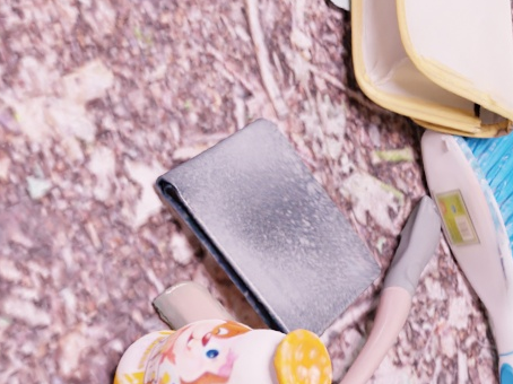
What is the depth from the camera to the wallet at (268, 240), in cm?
58.5
